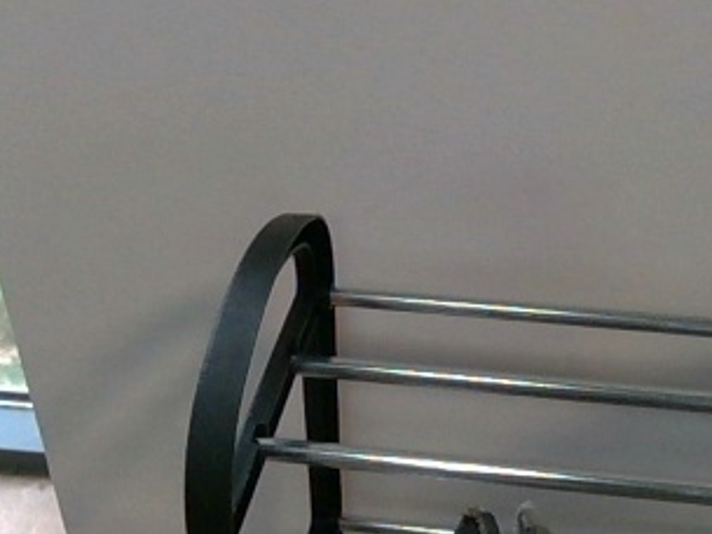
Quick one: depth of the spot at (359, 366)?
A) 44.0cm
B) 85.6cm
A) 44.0cm
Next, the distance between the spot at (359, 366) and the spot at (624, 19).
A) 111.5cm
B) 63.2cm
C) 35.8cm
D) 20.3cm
D) 20.3cm
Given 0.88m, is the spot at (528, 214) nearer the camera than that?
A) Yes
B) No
A) Yes
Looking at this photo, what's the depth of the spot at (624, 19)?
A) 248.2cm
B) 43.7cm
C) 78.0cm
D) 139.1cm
B) 43.7cm
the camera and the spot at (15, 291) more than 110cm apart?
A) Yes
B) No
B) No
